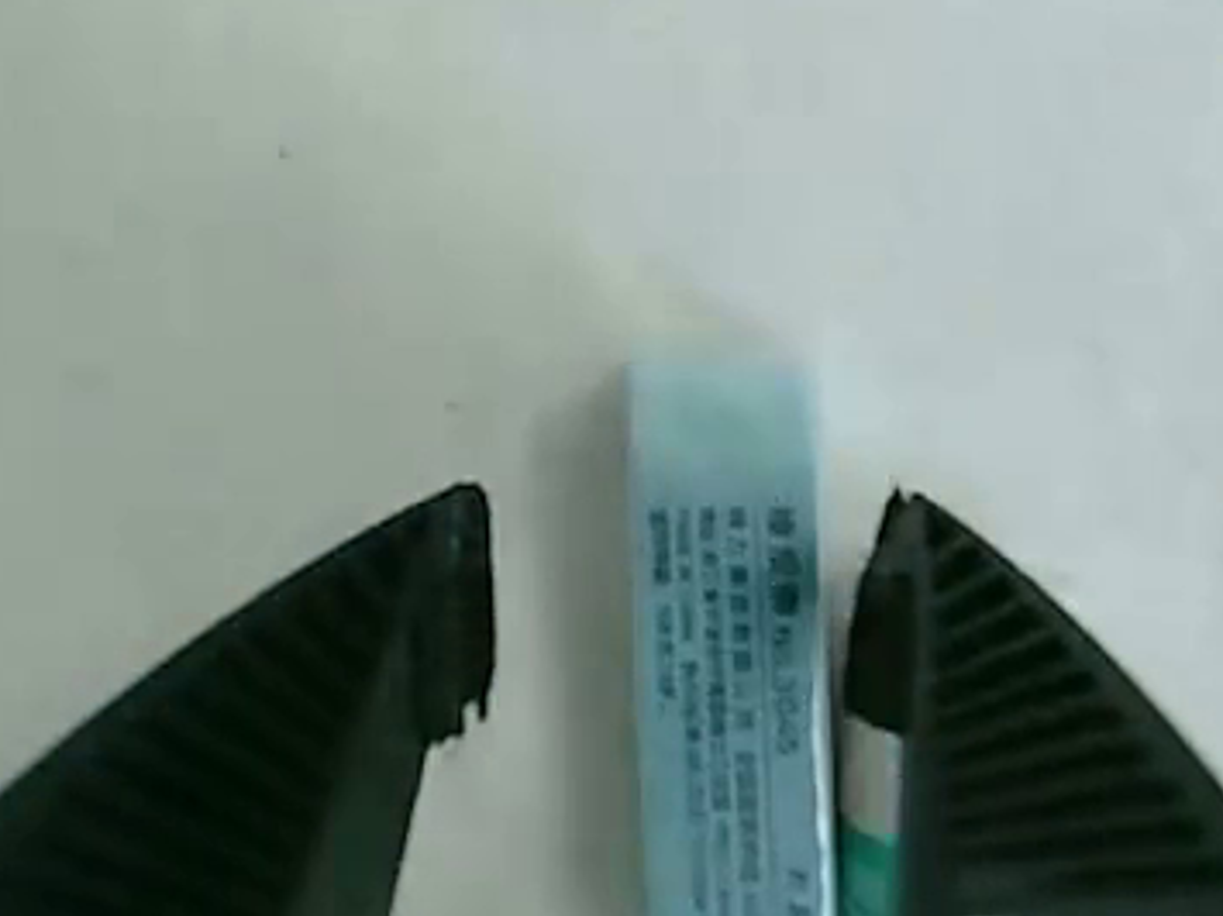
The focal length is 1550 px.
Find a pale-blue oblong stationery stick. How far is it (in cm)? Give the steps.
Position in the image: (721, 731)
Endpoints: (640, 726), (829, 718)
Apparent span = √((829 − 640)² + (726 − 718)²) = 189 px
True span ≈ 1.6 cm
Depth = focal length × true span / apparent span = 1550 × 1.6 / 189 = 13.1 cm
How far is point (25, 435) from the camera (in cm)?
14.6
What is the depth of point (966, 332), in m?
0.14
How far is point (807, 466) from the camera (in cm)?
13.1
